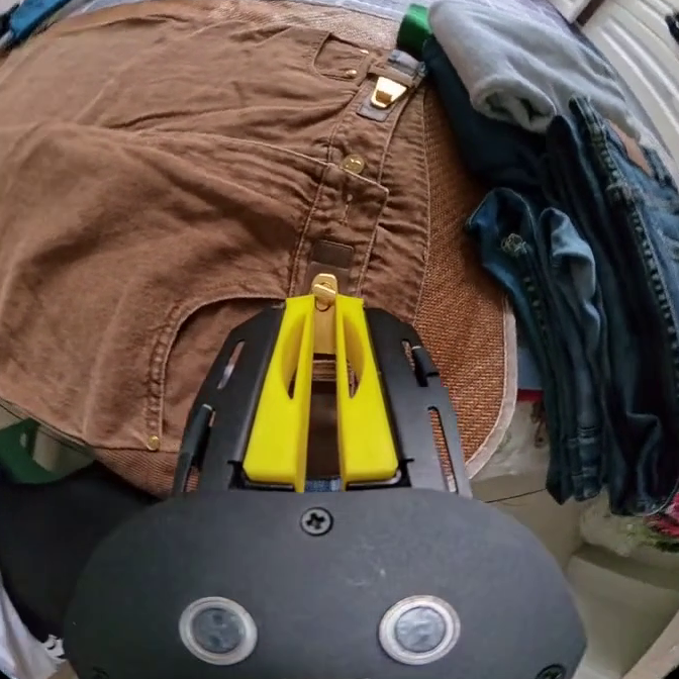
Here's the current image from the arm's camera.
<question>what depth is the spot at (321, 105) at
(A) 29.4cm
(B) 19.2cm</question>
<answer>(A) 29.4cm</answer>
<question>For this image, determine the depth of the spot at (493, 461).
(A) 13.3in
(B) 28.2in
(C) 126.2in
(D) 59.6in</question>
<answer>(A) 13.3in</answer>
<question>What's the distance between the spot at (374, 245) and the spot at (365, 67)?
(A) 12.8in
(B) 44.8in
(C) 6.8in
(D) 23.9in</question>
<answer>(A) 12.8in</answer>
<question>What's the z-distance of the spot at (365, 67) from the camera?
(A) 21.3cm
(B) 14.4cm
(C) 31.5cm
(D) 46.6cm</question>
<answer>(C) 31.5cm</answer>
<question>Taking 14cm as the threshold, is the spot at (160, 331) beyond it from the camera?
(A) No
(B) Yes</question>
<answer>(B) Yes</answer>
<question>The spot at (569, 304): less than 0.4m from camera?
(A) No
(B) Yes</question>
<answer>(B) Yes</answer>
